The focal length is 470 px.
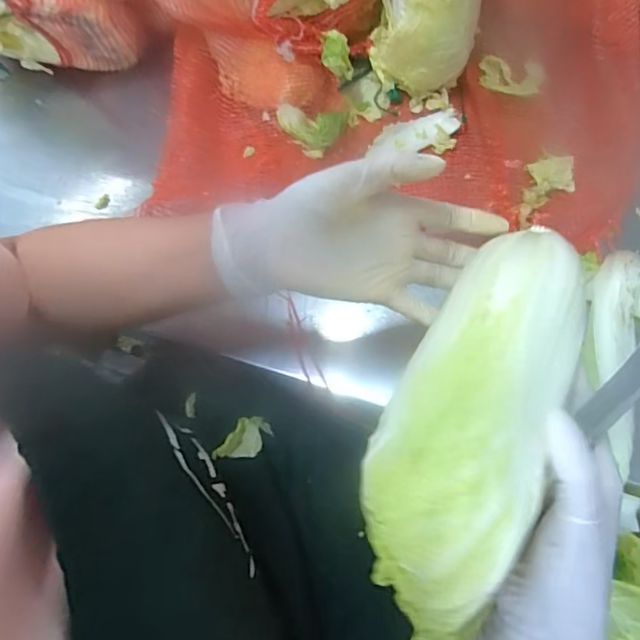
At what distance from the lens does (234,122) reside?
49.5cm

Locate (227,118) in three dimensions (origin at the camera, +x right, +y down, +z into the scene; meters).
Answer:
(-0.096, -0.218, 0.496)

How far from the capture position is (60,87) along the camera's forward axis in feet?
2.044

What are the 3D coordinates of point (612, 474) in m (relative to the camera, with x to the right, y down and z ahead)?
(0.156, 0.080, 0.245)

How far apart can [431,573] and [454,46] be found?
1.521 feet

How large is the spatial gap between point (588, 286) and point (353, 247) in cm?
24.3

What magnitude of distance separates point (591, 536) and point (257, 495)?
0.279m

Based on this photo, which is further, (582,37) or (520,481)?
(582,37)

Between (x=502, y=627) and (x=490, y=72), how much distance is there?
0.490 metres

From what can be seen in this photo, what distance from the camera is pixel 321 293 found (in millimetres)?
298

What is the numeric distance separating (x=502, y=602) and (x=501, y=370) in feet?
0.409

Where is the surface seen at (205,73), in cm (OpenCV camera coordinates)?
(-12.0, -26.4, 48.9)

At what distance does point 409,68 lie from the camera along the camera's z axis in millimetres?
479

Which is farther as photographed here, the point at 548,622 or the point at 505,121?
the point at 505,121

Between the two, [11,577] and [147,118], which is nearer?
[11,577]

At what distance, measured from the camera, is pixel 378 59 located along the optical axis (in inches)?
19.39

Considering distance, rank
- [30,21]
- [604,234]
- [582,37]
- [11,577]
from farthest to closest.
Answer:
[30,21]
[582,37]
[604,234]
[11,577]

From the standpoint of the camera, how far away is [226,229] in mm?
293

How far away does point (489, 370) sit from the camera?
9.31 inches

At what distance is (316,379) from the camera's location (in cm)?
42.6

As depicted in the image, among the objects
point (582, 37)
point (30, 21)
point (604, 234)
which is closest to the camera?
point (604, 234)

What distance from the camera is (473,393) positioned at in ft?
0.762

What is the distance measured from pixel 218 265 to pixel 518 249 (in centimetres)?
18.6
